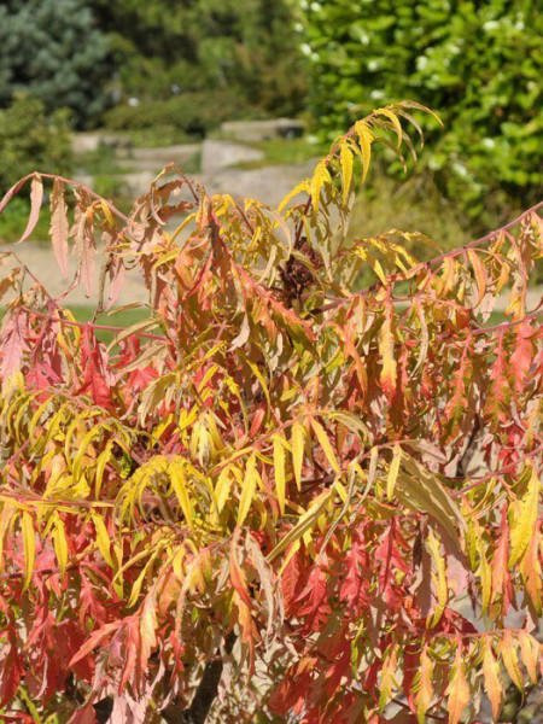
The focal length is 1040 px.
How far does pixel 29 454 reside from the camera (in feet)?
6.25

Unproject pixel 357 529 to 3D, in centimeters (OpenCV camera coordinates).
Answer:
(13, 25, 156)

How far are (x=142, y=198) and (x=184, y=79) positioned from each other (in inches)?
652

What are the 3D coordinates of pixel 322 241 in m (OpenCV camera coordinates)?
(0.09, -0.20, 1.73)

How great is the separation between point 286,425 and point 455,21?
19.8ft

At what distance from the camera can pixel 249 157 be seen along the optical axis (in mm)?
11117

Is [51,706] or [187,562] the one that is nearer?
[187,562]

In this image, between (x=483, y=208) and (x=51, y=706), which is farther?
(x=483, y=208)

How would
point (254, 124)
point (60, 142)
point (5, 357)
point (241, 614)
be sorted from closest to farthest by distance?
point (241, 614), point (5, 357), point (60, 142), point (254, 124)

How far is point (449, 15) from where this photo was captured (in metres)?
7.00

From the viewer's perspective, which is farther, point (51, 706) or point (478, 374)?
point (51, 706)

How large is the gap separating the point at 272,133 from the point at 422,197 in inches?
282

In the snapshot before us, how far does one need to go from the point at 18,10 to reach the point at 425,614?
1573cm

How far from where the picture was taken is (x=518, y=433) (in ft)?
6.08

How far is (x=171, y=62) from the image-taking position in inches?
743

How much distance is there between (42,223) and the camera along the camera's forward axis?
9594 mm

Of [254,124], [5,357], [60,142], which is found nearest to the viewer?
[5,357]

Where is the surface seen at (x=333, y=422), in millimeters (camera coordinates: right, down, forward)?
(111, 109, 1854)

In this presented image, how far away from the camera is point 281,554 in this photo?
1.63m

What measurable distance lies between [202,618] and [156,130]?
13.8m

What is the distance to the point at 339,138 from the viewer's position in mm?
1614

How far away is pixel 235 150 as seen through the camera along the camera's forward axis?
36.8ft

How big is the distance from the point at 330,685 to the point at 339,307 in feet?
1.95
